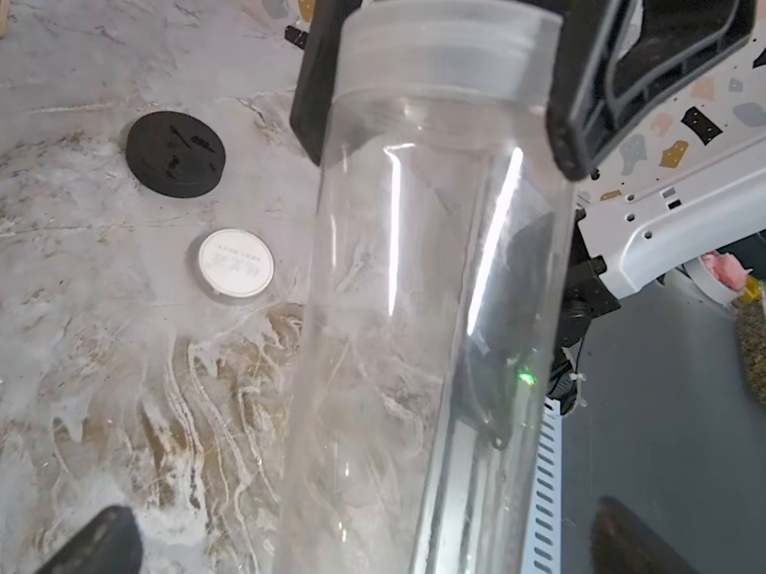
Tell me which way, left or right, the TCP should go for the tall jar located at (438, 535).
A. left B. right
B.
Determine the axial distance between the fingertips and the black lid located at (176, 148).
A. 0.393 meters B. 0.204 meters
A.
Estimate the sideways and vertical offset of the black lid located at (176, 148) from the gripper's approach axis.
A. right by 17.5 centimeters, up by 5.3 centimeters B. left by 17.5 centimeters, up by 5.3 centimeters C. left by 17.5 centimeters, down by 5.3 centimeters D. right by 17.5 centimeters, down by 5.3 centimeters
C.
